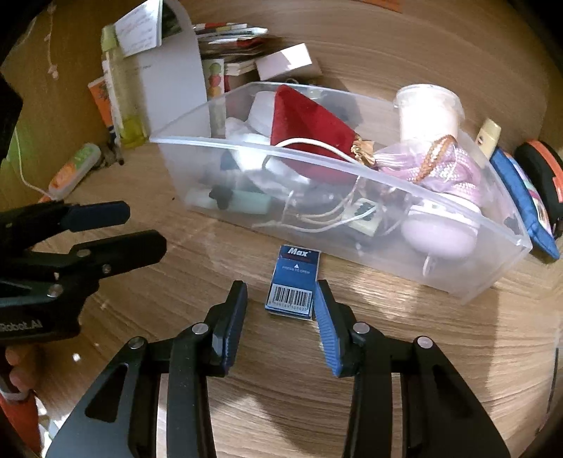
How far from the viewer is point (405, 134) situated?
0.143m

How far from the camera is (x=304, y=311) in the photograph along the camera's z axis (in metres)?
0.118

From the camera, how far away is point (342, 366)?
0.062 meters

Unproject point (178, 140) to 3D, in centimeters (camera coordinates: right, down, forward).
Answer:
(-6.0, -5.7, 11.3)

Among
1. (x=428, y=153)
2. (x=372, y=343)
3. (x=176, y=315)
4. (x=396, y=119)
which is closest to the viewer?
(x=372, y=343)

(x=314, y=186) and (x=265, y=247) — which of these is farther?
(x=265, y=247)

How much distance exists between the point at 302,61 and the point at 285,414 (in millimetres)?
327

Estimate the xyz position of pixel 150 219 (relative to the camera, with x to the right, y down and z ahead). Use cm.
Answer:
(-11.6, -1.4, 17.3)

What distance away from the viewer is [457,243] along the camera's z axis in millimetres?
90

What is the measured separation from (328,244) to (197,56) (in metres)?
0.252

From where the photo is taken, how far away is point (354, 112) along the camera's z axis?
19.7 centimetres

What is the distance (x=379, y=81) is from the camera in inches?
9.36

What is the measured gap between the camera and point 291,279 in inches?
5.12

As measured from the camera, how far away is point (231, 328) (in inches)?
3.13

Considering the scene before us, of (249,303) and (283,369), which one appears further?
(249,303)

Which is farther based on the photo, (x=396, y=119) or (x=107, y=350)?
(x=396, y=119)

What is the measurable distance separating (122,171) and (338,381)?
322 millimetres

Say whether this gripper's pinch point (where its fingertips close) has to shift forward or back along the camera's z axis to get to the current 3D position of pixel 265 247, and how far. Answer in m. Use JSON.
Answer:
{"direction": "forward", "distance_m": 0.026}

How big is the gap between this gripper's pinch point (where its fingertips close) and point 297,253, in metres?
0.030

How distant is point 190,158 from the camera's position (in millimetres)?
125

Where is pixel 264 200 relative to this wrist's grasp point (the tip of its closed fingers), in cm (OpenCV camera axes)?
(-0.9, -5.7, 0.3)

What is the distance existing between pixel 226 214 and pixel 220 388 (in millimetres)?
120

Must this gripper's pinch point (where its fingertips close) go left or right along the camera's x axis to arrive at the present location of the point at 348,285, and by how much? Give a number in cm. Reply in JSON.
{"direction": "right", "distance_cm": 4.5}

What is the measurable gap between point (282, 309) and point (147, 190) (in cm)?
18.5

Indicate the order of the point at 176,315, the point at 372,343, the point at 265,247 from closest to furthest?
the point at 372,343 < the point at 176,315 < the point at 265,247

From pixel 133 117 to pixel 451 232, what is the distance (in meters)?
0.396

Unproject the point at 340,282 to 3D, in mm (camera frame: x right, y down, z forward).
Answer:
(41, 32, 137)
